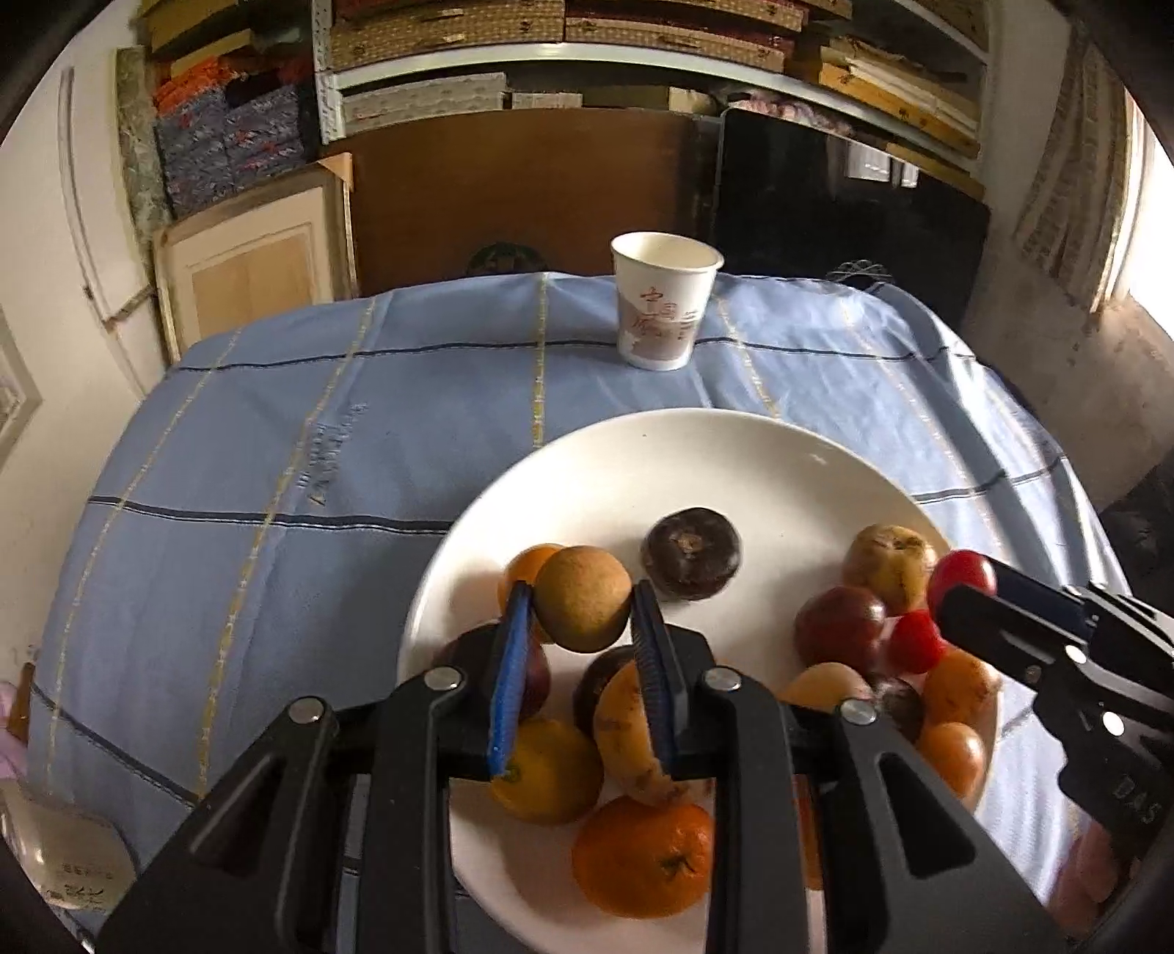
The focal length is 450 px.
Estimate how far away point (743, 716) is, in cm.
6.7
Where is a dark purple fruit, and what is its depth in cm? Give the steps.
Location: (690, 555)
Endpoints: (659, 521), (724, 585)
Size in pixels = sqrt((724 - 659)**2 + (585 - 521)**2) = 91 px
Physical size ~ 3.9 cm
Distance from the camera = focal length * physical size / size in pixels = 450 * 3.9 / 91 = 19.3 cm
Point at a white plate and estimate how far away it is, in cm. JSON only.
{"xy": [797, 498], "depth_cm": 21.7}
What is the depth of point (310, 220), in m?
0.788
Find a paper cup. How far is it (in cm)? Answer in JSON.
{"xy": [666, 273], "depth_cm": 24.6}
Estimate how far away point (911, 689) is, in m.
0.131
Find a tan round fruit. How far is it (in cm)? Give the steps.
Location: (580, 588)
Endpoints: (574, 650), (588, 546)
Size in pixels = sqrt((588 - 574)**2 + (650 - 546)**2) = 105 px
Physical size ~ 2.8 cm
Distance from the camera = focal length * physical size / size in pixels = 450 * 2.8 / 105 = 12.0 cm
